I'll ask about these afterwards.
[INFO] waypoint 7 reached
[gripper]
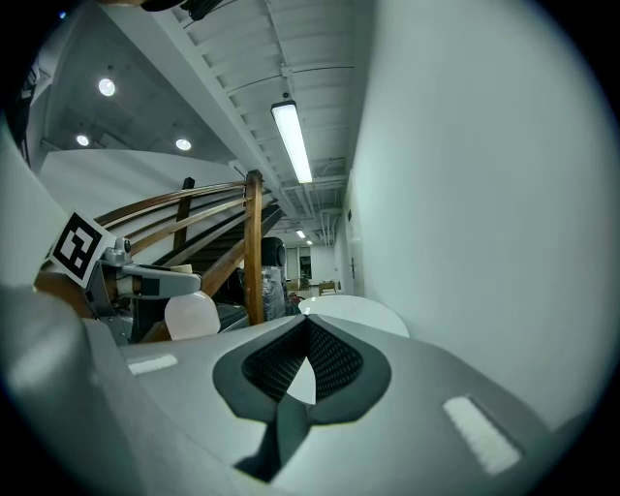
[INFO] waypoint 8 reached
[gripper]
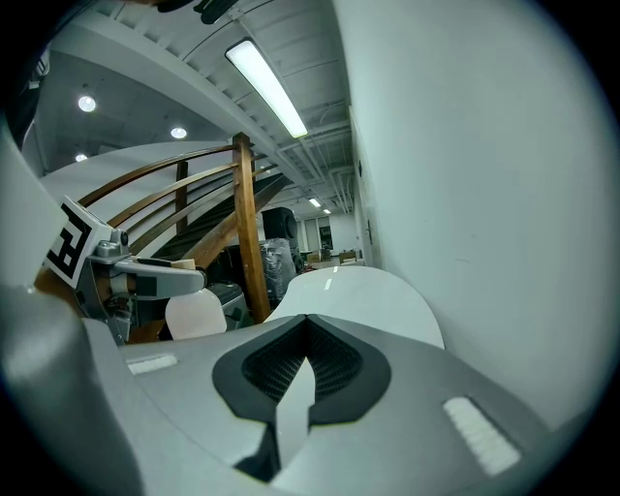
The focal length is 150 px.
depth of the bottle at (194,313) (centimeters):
13
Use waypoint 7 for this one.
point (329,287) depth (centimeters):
468
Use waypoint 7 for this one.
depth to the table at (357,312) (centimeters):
81
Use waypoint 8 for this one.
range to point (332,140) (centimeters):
167
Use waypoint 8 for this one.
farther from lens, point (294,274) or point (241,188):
point (294,274)
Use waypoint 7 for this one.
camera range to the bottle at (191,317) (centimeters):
13
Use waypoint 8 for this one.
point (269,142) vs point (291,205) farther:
point (291,205)
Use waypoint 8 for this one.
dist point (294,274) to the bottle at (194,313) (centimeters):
207
